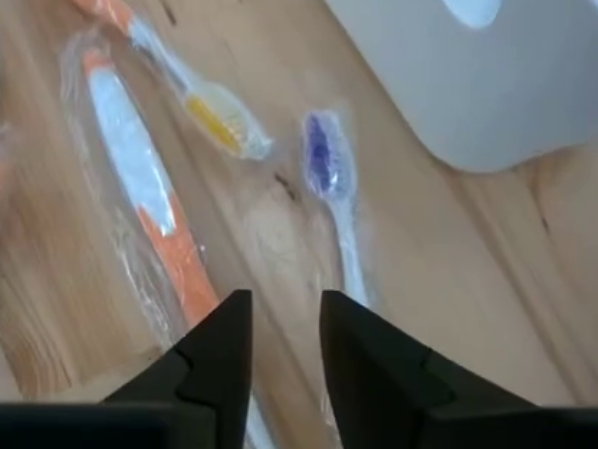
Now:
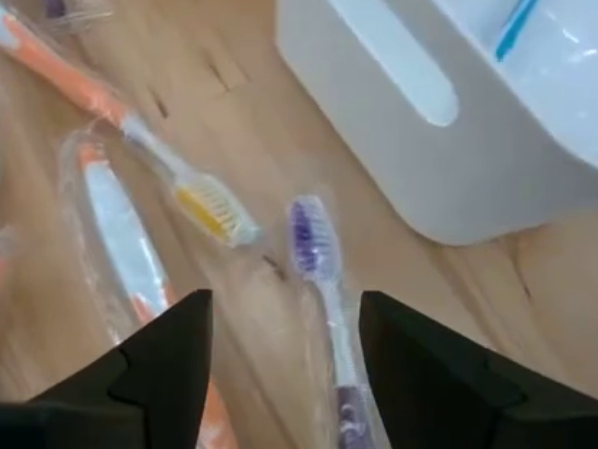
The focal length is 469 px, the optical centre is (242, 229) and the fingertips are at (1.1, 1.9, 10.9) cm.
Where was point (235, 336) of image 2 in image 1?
[243, 258]
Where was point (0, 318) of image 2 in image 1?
out of view
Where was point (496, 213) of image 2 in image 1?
[523, 134]
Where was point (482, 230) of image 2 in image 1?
[504, 156]
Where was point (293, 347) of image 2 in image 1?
[303, 270]
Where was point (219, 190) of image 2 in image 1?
[230, 101]
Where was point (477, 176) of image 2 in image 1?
[511, 85]
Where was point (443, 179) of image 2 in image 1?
[471, 91]
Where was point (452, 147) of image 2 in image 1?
[485, 53]
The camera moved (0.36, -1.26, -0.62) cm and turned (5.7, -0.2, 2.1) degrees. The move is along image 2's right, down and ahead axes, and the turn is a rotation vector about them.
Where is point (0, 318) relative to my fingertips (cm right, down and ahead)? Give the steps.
In image 1: out of view, so can't triangulate
Estimated depth ≈ 15.1 cm
Right of the camera = (x − centre x) × depth / focal length = (0 − 242) × 15.1 / 469 = -7.8 cm
Down from the camera = (y − centre y) × depth / focal length = (318 − 229) × 15.1 / 469 = 2.9 cm
Offset = (right, down, depth) − fingertips = (-7.8, 2.9, 15.1) − (1.1, 1.9, 10.9) = (-8.9, 1.0, 4.2) cm
Between the fingers? no
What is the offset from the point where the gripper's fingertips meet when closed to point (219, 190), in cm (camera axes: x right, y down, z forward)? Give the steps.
In image 1: (230, 101)
Lens distortion: small
Without the rotation = (230, 101) rotated by (-5.7, 0.2, -2.1) degrees = (228, 150)
Disparity in y = 150 − 190 = -40 px
Pixels from centre = 150 − 229 = -79 px
Depth = (focal length × move down − pixels from centre × move ahead) / disparity = (469 × (-1.26) − (-79) × (-0.62)) / (-40) = (-590.94 − 48.98) / (-40) = -639.92 / (-40) = 16.0 cm
Right of the camera = (x − centre x) × depth / focal length = (219 − 242) × 16.0 / 469 = -0.8 cm
Down from the camera = (y − centre y) × depth / focal length = (190 − 229) × 16.0 / 469 = -1.3 cm
Offset = (right, down, depth) − fingertips = (-0.8, -1.3, 16.0) − (1.1, 1.9, 10.9) = (-1.9, -3.2, 5.1) cm
Between the fingers? no
